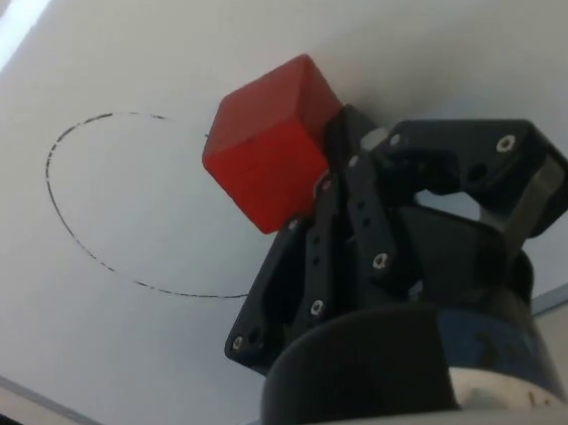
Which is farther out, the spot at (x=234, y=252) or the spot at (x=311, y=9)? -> spot at (x=234, y=252)
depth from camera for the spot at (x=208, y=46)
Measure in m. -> 0.274
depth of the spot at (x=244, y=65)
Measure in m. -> 0.278
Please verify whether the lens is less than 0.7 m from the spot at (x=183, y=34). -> yes
